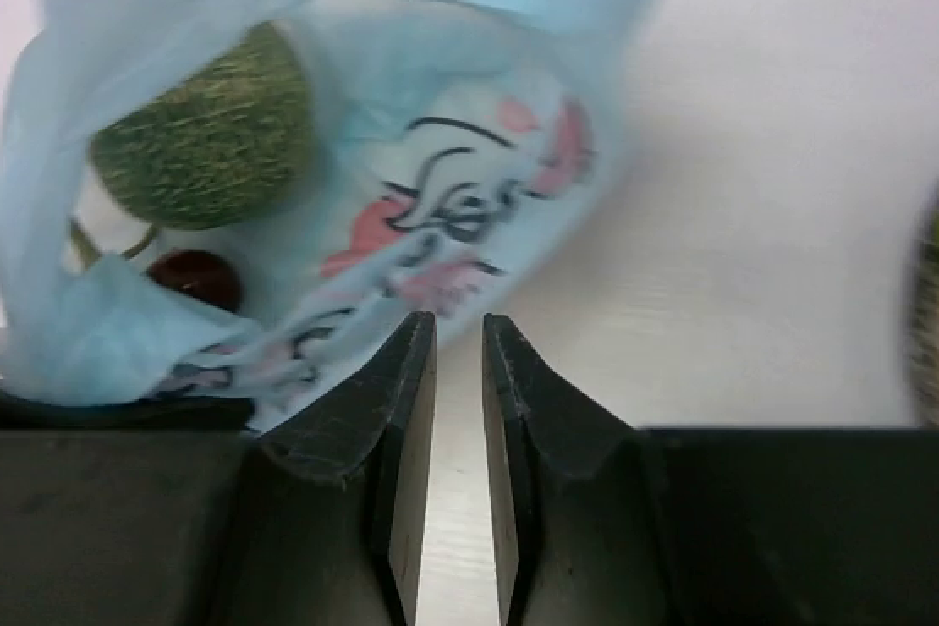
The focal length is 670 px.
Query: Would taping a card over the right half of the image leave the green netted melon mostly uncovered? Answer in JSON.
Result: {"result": "yes"}
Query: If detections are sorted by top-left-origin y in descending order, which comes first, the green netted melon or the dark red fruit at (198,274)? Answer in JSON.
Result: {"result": "the dark red fruit"}
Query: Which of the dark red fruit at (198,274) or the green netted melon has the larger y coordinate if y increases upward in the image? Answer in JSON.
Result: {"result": "the green netted melon"}
